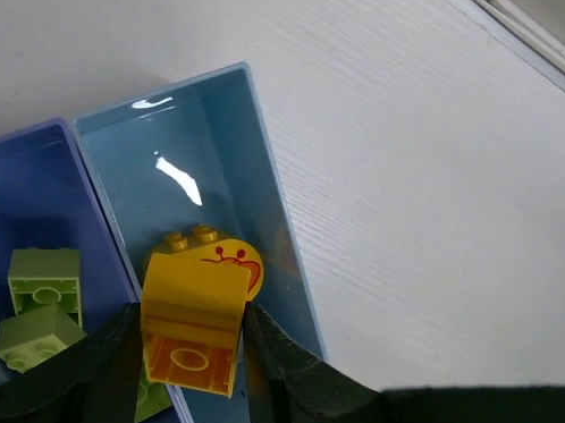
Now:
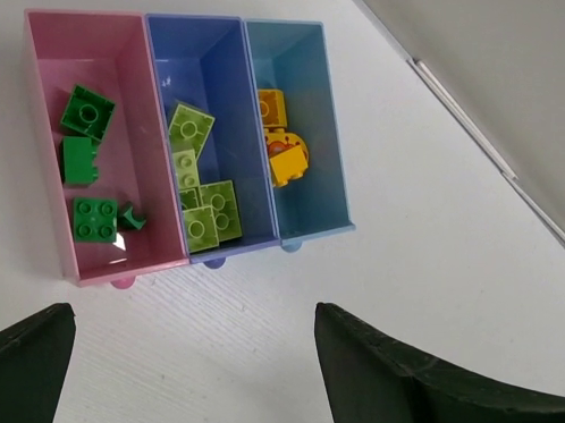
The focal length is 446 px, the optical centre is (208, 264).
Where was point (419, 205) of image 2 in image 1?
[486, 251]
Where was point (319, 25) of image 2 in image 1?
[241, 69]
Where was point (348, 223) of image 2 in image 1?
hidden
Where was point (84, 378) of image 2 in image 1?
out of view
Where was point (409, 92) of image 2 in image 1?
[470, 68]
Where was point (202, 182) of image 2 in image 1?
hidden
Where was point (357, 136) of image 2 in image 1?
[373, 174]
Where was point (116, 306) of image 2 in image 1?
out of view
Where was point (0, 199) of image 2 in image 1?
out of view
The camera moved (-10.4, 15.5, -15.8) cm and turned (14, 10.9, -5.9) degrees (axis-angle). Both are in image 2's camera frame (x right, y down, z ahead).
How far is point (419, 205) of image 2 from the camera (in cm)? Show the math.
Same point in image 1: (486, 251)
Lens distortion: small
Without the rotation = (486, 251) rotated by (-14, -10.9, 5.9) degrees = (380, 381)
Disparity in y = 381 − 205 = 176 px
Pixels from centre = 381 − 264 = 117 px
Depth = (focal length × move down − pixels from centre × move ahead) / disparity = (446 × 15.5 − 117 × (-15.8)) / 176 = (6913 − (-1848.6)) / 176 = 8761.6 / 176 = 49.8 cm
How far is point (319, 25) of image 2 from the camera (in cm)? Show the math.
Same point in image 1: (241, 69)
Lens distortion: small
Without the rotation = (241, 69) rotated by (-14, -10.9, 5.9) degrees = (169, 188)
Disparity in y = 188 − 25 = 163 px
Pixels from centre = 188 − 264 = -76 px
Depth = (focal length × move down − pixels from centre × move ahead) / disparity = (446 × 15.5 − (-76) × (-15.8)) / 163 = (6913 − 1200.8) / 163 = 5712.2 / 163 = 35.0 cm
